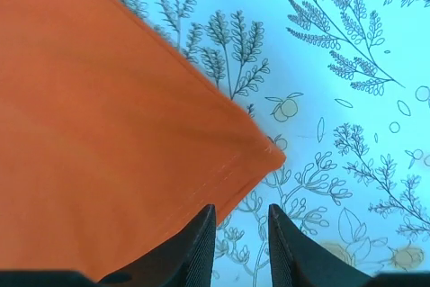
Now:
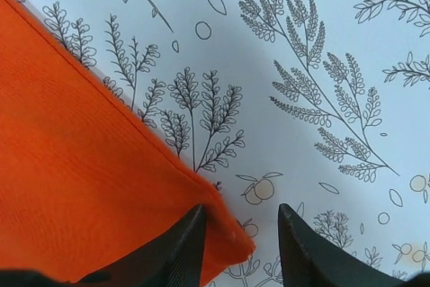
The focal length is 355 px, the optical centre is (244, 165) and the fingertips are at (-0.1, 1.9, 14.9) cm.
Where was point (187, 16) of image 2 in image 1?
out of view
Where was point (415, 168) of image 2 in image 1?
[418, 80]
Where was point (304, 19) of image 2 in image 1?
out of view
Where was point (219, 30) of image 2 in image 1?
out of view
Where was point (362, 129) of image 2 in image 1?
[367, 48]
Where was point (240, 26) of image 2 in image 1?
out of view
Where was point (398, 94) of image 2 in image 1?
[398, 15]
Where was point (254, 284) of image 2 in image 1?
[288, 192]
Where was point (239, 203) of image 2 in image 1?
[269, 121]
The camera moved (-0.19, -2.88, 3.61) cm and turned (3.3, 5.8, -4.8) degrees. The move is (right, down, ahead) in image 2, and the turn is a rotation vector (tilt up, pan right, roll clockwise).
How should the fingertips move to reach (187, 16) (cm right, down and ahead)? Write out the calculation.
In image 1: out of view, so can't triangulate
Depth ~ 12.9 cm
Right of the camera = (x - centre x) * depth / focal length = (187 - 244) * 12.9 / 355 = -2.1 cm
Down from the camera = (y - centre y) * depth / focal length = (16 - 165) * 12.9 / 355 = -5.4 cm
From the fingertips = (right, down, depth) - fingertips = (-2.1, -5.4, 12.9) - (-0.1, 1.9, 14.9) = (-2.0, -7.3, -2.0) cm
Between the fingers? no
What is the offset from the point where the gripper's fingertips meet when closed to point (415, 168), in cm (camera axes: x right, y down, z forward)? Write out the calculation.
In image 1: (418, 80)
Lens distortion: small
With the camera's turn undone = (418, 80) rotated by (-3.3, -5.8, 4.8) degrees = (379, 117)
Disparity in y = 117 - 168 = -51 px
Pixels from centre = 117 - 165 = -48 px
Depth = (focal length * move down - pixels from centre * move ahead) / disparity = (355 * (-2.88) - (-48) * 3.61) / (-51) = (-1022.4 - (-173.28)) / (-51) = -849.12 / (-51) = 16.6 cm
Right of the camera = (x - centre x) * depth / focal length = (415 - 244) * 16.6 / 355 = 8.0 cm
Down from the camera = (y - centre y) * depth / focal length = (168 - 165) * 16.6 / 355 = 0.1 cm
From the fingertips = (right, down, depth) - fingertips = (8.0, 0.1, 16.6) - (-0.1, 1.9, 14.9) = (8.1, -1.8, 1.7) cm
Between the fingers? no
